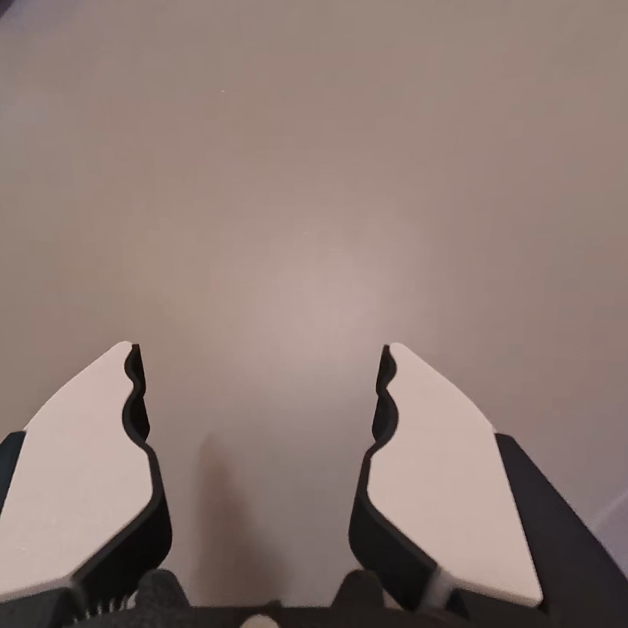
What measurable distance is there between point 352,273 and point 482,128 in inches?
4.19

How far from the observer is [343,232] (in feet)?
0.76

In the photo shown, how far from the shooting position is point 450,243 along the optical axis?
0.735 feet

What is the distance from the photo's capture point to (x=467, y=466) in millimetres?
81

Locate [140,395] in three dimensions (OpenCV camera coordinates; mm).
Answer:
(-45, 21, 94)

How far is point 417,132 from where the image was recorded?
0.25m

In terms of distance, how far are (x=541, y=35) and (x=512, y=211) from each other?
0.11 m

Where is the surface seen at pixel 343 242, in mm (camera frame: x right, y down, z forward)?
(14, -38, 231)

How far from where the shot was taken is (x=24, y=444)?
73 millimetres

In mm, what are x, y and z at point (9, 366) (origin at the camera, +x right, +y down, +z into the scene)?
(-193, 33, 224)

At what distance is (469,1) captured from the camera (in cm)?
27.8

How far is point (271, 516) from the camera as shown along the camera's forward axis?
18.2 centimetres

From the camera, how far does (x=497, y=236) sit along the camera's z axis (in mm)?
223

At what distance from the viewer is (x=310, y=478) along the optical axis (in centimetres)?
18.7

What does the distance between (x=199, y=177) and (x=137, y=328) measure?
0.10m

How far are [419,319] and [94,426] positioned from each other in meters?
0.17
